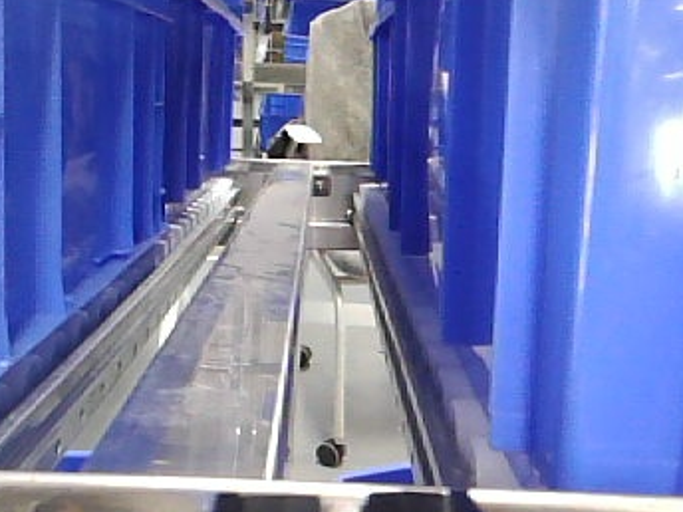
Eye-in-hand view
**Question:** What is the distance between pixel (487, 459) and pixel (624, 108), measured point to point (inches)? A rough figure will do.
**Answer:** about 4 inches

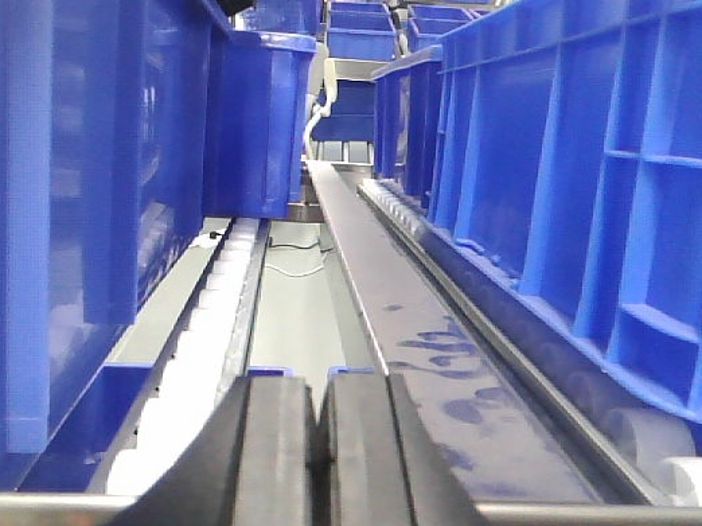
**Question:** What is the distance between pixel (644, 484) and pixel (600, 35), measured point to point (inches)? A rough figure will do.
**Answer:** about 7 inches

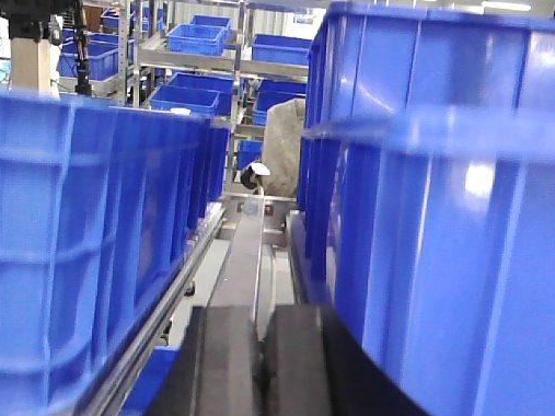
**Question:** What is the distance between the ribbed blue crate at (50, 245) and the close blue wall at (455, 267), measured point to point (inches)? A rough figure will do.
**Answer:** about 7 inches

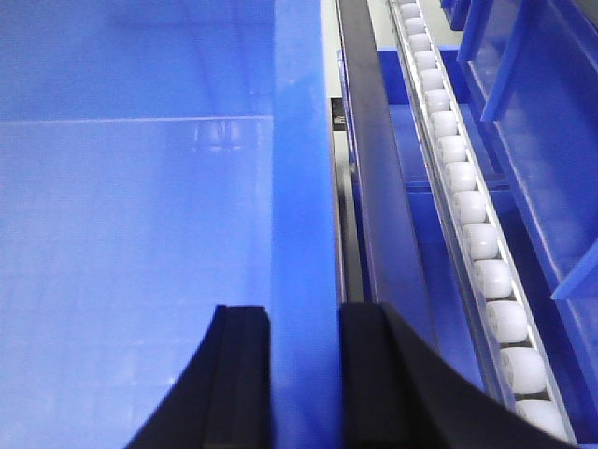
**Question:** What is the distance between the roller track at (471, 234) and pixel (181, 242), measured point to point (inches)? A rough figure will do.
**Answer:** about 10 inches

